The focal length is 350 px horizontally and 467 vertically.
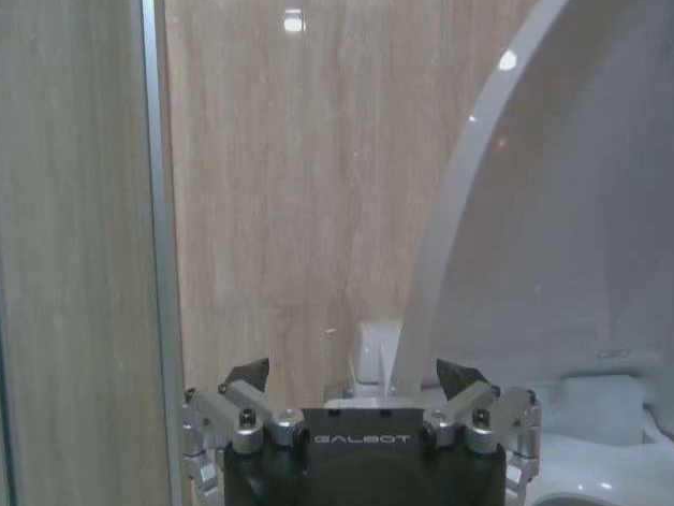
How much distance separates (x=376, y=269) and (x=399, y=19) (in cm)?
41.3

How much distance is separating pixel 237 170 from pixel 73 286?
35.4cm

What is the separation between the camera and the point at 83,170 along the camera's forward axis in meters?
0.683

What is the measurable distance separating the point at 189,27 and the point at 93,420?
2.056 feet

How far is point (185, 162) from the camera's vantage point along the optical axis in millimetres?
760

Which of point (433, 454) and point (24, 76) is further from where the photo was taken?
point (24, 76)

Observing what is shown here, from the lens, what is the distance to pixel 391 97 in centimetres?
76.7

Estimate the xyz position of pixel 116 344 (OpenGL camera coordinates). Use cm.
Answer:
(-43.1, -13.4, -68.2)

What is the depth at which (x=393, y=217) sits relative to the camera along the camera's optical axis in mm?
786

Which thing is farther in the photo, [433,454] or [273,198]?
[273,198]

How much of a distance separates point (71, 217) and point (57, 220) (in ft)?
0.072

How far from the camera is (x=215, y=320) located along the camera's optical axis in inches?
30.59

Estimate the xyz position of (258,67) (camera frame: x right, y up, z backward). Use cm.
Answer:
(-17.0, 30.0, -75.8)

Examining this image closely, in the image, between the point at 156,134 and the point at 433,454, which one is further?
the point at 156,134

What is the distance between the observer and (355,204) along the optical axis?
77.9 centimetres

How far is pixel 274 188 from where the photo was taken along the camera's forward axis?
2.520 ft

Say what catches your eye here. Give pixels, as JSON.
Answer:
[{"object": "toilet", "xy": [552, 213]}]

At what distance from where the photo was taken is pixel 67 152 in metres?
0.679
